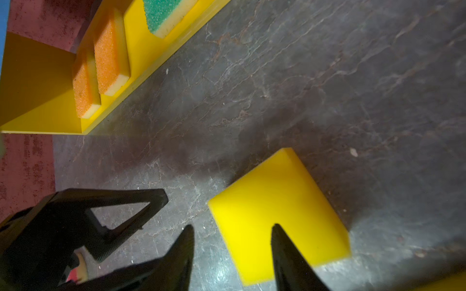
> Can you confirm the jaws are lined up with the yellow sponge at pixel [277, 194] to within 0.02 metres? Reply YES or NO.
NO
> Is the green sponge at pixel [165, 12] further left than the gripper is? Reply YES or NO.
YES
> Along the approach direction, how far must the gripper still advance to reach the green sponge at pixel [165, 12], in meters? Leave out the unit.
0.164
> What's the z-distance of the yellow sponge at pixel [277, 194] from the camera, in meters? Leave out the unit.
0.115
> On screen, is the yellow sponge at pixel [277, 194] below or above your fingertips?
above
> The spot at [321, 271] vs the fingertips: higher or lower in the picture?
lower
